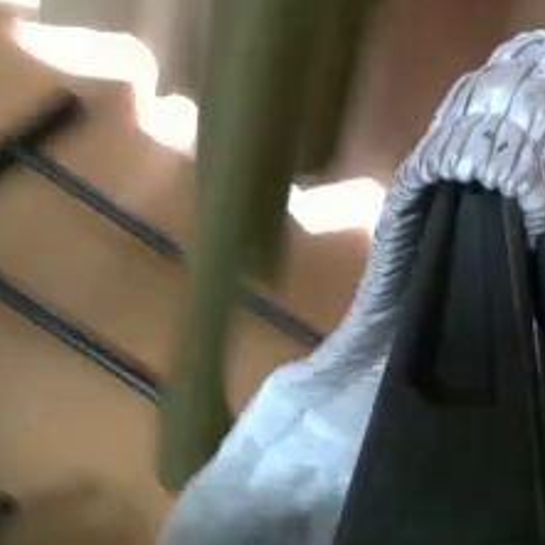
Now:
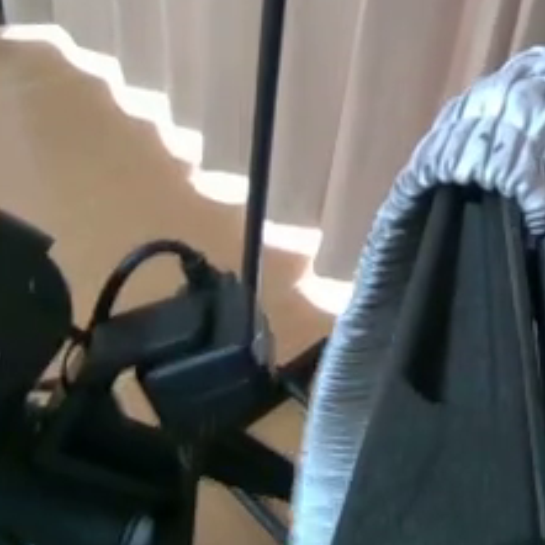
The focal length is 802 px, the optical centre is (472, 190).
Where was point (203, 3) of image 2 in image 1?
out of view
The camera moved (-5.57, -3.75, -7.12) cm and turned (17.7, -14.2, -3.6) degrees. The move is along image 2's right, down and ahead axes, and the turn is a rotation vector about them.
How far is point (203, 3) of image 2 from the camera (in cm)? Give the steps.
Same point in image 1: out of view, so can't triangulate
Estimated depth: about 107.6 cm
